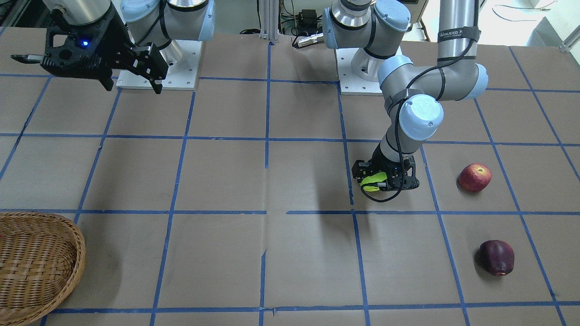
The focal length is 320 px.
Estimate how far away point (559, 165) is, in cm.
97.7
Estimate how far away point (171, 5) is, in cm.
87.6
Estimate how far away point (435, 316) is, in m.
0.743
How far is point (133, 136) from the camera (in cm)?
95.0
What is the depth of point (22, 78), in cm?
104.2
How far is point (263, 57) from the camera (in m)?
1.142
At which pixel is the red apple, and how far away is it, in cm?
(473, 177), 87.0 cm
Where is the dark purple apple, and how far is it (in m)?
(497, 256), 0.757 m
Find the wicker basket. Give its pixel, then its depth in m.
(43, 255), 0.750 m
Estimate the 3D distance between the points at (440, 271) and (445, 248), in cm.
6.5
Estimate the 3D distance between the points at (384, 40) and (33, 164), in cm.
108.4
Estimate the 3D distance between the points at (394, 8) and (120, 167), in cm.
92.5
